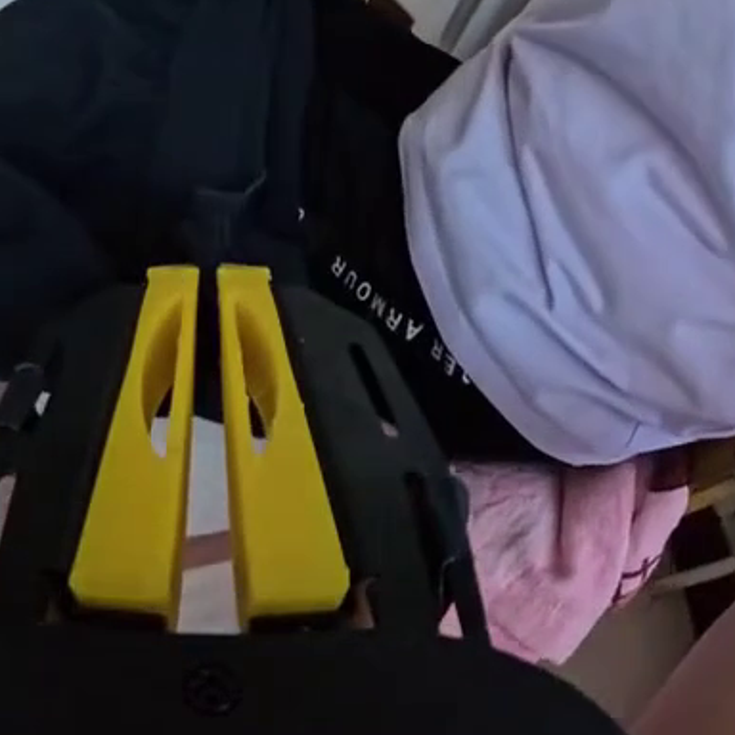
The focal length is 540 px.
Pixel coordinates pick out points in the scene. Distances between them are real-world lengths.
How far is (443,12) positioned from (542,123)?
1.49 m

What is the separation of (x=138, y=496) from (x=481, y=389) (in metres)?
0.39

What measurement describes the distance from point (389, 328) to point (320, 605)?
0.41 meters

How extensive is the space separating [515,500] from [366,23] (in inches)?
23.52

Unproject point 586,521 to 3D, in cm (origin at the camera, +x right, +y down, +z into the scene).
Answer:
(21.1, 14.5, 49.7)

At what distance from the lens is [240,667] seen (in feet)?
0.18

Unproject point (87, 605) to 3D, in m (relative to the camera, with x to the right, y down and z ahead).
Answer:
(-0.033, 0.032, 0.060)

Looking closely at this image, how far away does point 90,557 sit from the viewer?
0.06 m

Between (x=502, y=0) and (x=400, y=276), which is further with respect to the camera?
(x=502, y=0)

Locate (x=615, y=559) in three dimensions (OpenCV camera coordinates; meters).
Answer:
(0.240, 0.180, 0.484)

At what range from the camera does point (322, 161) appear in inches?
19.50

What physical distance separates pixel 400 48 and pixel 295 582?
713mm

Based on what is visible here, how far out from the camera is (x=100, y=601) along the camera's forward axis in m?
0.06

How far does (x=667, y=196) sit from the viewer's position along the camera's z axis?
353 mm

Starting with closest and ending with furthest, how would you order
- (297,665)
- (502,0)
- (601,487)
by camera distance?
(297,665) → (601,487) → (502,0)

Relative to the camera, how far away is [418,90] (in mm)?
597

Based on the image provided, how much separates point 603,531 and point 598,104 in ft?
1.18

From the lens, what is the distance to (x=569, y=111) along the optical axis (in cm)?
38.2

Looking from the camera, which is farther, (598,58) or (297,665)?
(598,58)

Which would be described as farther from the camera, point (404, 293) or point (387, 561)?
point (404, 293)

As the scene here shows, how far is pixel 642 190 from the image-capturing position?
359mm

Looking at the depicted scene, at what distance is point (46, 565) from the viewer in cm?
6.0

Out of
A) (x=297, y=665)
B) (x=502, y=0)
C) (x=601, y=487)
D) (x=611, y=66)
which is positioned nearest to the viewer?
(x=297, y=665)
